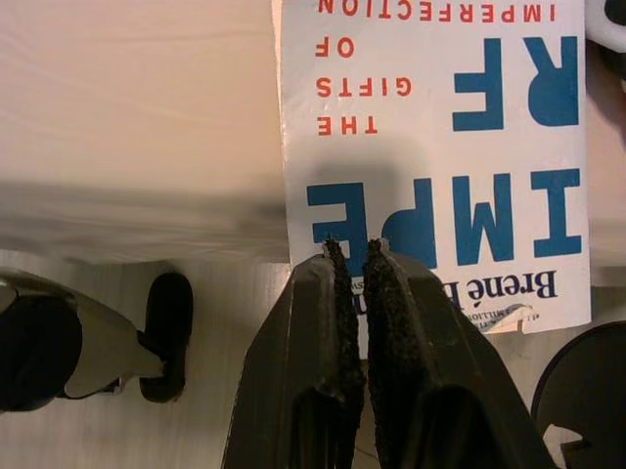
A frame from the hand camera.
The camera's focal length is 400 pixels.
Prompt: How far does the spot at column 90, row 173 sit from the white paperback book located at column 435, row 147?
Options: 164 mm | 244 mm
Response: 164 mm

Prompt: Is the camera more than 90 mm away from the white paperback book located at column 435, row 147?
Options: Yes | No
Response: Yes

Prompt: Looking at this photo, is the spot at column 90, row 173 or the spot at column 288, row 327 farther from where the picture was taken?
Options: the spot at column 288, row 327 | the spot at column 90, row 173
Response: the spot at column 90, row 173

